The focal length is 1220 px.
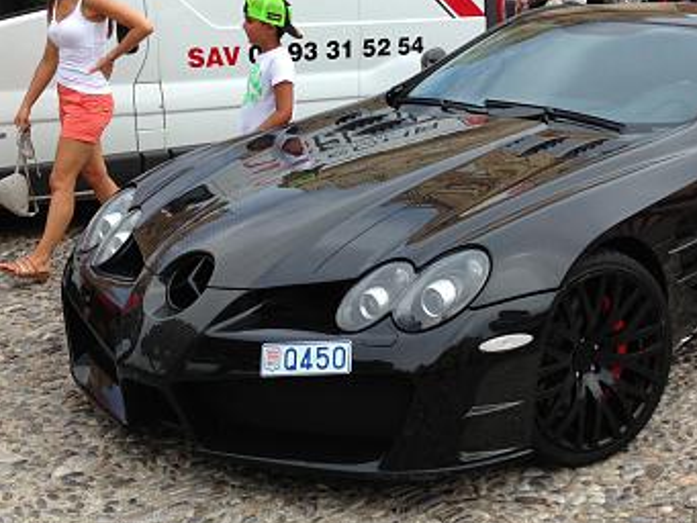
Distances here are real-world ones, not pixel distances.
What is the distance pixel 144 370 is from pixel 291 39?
4.13 metres

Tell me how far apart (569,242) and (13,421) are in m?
1.96

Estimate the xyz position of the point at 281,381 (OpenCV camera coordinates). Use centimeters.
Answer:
(-18, 32, 329)

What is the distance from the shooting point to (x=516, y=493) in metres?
3.54

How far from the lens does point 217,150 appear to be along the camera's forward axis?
4.74m

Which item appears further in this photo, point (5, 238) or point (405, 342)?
point (5, 238)

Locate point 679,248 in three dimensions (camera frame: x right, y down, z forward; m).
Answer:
(1.10, -0.04, 3.97)

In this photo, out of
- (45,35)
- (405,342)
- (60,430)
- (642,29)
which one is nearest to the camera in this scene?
(405,342)

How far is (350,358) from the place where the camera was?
127 inches

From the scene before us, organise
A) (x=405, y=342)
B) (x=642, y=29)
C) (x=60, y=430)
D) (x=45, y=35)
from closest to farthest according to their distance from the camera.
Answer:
(x=405, y=342), (x=60, y=430), (x=642, y=29), (x=45, y=35)

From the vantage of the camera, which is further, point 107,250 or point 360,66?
point 360,66

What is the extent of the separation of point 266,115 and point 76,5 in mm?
1004

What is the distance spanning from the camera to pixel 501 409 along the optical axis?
3355 millimetres

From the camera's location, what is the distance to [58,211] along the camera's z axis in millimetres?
5832

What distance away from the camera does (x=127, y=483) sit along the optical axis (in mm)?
3673

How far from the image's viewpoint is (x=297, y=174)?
4096mm

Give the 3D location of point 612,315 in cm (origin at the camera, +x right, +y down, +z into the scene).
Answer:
(80, 16, 365)

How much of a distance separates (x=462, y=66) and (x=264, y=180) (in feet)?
4.77

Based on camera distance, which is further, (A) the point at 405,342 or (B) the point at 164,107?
(B) the point at 164,107

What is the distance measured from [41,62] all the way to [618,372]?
3.51 meters

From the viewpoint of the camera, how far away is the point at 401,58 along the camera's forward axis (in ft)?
25.1

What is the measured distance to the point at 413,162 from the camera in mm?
4042

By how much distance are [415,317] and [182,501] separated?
0.89 m
